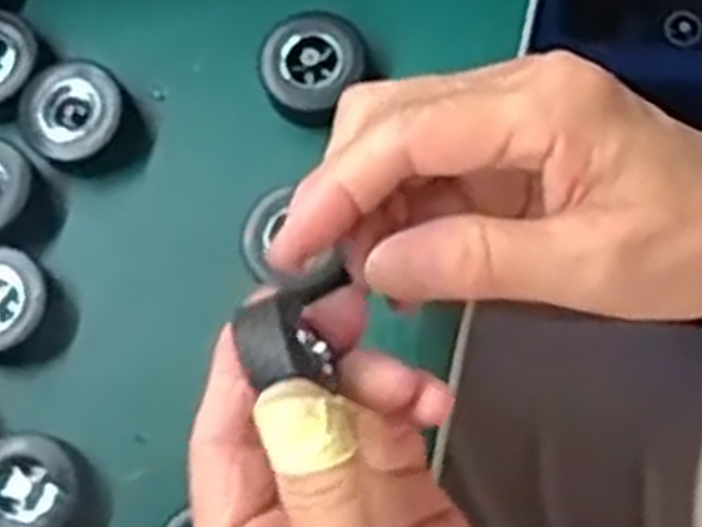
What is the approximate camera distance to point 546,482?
0.574m

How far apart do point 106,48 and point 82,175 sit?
48mm

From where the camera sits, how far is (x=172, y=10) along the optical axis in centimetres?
45.3

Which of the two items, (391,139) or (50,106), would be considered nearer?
(391,139)

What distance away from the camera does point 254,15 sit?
449 mm

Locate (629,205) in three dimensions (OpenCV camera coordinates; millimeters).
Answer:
(75, -16, 326)

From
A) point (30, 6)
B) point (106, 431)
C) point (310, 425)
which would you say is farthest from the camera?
point (30, 6)

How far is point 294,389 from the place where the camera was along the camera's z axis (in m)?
0.308

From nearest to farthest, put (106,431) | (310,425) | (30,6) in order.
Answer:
1. (310,425)
2. (106,431)
3. (30,6)

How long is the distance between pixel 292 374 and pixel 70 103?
0.168 metres

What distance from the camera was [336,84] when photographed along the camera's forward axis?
1.395 feet

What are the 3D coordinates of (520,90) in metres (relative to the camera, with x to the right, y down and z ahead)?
(0.044, -0.045, 0.319)

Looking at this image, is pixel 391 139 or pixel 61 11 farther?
pixel 61 11

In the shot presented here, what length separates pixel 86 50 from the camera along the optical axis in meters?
0.453

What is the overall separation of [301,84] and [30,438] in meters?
0.148

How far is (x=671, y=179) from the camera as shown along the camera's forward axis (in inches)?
12.70

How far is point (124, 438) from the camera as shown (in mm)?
411

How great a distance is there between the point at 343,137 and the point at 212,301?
0.353 feet

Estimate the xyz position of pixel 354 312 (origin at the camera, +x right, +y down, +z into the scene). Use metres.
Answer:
(0.001, 0.014, 0.344)

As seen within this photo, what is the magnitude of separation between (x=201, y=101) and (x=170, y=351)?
0.299ft

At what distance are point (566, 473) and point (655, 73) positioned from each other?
0.207 m

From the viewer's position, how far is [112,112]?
42.7 centimetres

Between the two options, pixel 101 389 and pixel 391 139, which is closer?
pixel 391 139
